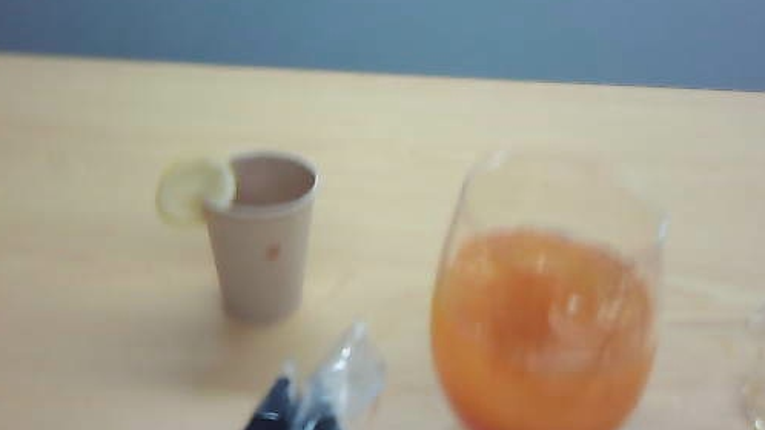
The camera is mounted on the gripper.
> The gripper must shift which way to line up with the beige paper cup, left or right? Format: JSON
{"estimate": "left"}
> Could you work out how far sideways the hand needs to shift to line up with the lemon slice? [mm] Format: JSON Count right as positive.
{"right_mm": -95}
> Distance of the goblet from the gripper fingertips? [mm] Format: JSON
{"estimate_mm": 151}
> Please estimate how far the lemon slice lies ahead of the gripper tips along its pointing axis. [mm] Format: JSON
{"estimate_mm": 279}
